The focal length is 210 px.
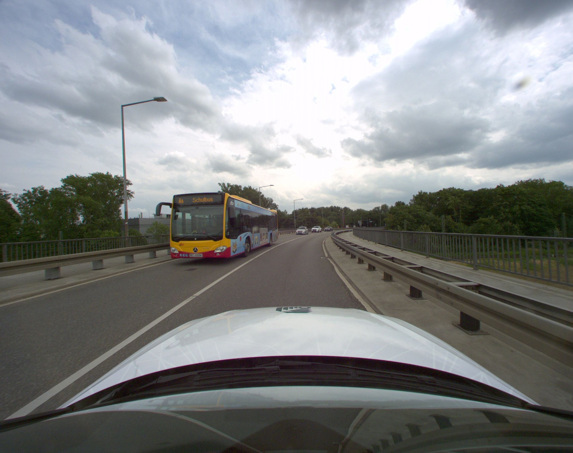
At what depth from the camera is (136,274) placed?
22.8ft

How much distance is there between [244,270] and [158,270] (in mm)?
3061

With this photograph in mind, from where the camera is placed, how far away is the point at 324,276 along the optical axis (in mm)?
6562

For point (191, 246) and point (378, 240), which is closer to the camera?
point (191, 246)

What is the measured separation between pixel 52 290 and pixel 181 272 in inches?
113

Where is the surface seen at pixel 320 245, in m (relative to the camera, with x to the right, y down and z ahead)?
(2.44, 1.64, 17.34)

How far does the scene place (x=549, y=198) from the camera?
239ft

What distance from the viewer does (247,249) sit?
36.1ft

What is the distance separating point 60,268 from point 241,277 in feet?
17.1

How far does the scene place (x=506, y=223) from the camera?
210 feet

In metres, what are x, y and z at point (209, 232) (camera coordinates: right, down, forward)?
(-3.45, 0.31, 9.17)

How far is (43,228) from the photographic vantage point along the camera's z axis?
7070 cm

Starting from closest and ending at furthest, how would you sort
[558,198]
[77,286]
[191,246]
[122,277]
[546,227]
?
[77,286], [122,277], [191,246], [546,227], [558,198]

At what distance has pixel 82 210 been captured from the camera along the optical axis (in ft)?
251

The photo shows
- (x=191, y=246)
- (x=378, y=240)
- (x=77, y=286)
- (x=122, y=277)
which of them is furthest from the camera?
(x=378, y=240)

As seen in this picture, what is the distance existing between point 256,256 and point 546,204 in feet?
346

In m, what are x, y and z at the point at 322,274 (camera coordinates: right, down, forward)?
(0.98, 1.47, 6.55)

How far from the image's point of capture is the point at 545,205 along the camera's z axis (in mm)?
71664

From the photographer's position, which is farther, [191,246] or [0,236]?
[0,236]

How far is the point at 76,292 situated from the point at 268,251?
349 inches

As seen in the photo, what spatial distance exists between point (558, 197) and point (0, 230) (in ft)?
651

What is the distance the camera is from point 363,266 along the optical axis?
24.3 ft

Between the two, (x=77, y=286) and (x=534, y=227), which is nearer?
(x=77, y=286)
